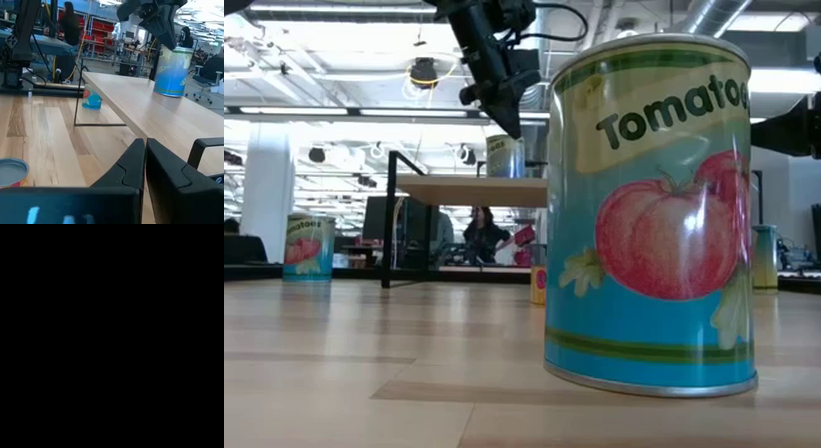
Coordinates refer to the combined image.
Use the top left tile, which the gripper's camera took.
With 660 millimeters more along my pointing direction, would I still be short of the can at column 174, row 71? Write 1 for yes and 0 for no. 0
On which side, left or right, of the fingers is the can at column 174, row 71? right
